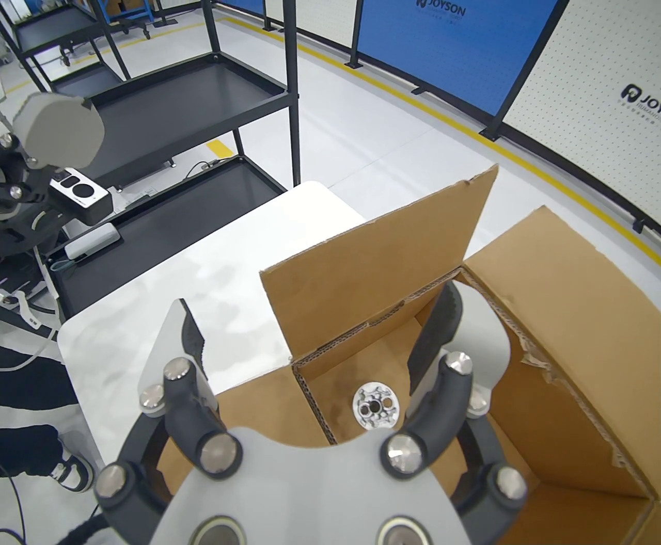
Let me know whether pixel (458, 203) is farther from the camera than 43 cm.
a: No
b: Yes
Answer:
a
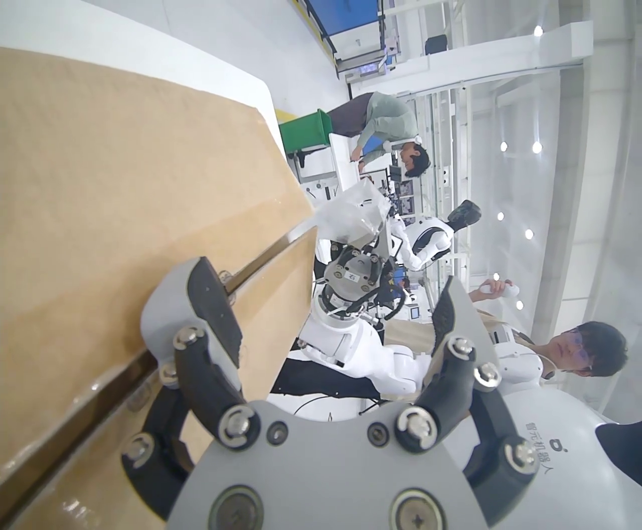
Let me know whether pixel (98, 33) is farther from the camera than 10 cm.
a: No
b: Yes
Answer:
b
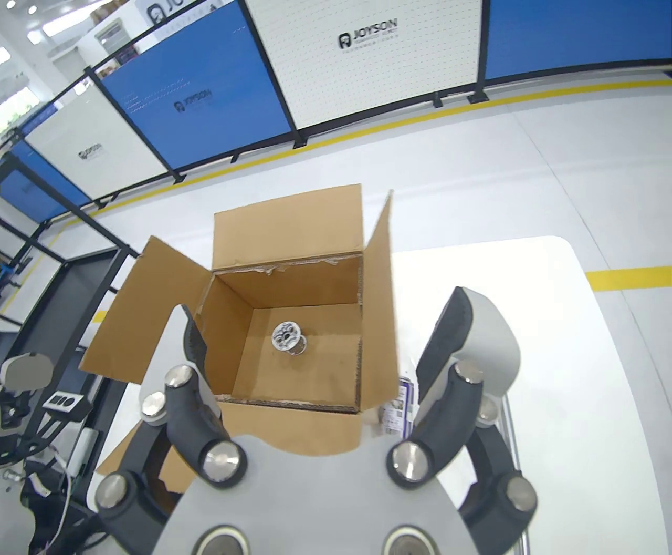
Let me know whether pixel (234, 361) is farther from the camera than 100 cm.
a: Yes
b: No
Answer:
b
